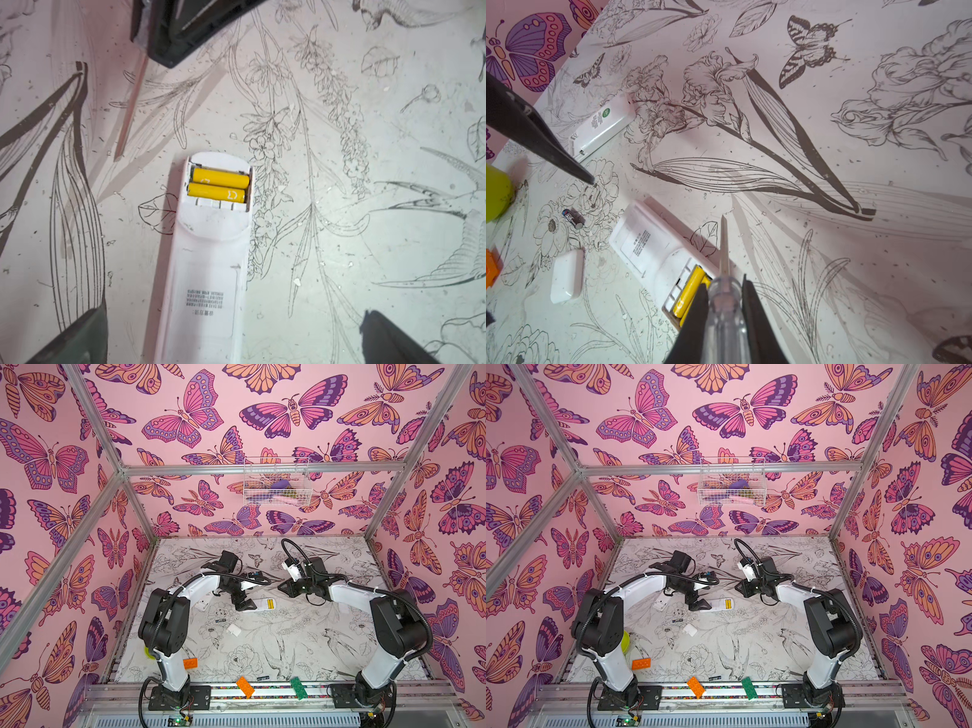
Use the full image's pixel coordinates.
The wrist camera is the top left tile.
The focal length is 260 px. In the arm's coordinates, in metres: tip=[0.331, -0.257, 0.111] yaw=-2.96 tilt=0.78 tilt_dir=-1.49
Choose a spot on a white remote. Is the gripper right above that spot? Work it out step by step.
White remote: pixel (202, 291)
Spot straight below the gripper: (217, 300)
Offset right in the picture ≈ -0.010 m
Offset up in the picture ≈ 0.005 m
Picture right, in the arm's axes = (cos(yaw), sin(yaw)) = (cos(-2.96), sin(-2.96)) = (-0.984, -0.181)
Picture up, in the arm's axes = (-sin(yaw), cos(yaw)) = (0.181, -0.984)
Move = offset right × picture right + offset up × picture up = -0.010 × (-0.984, -0.181) + 0.005 × (0.181, -0.984) = (0.011, -0.003) m
Goal = tip + move = (0.331, -0.257) + (0.011, -0.003) = (0.342, -0.260) m
Distance to move = √(0.011² + (-0.003)²) = 0.011 m
Lined up (within 0.02 m)? 0.011 < 0.02, so yes
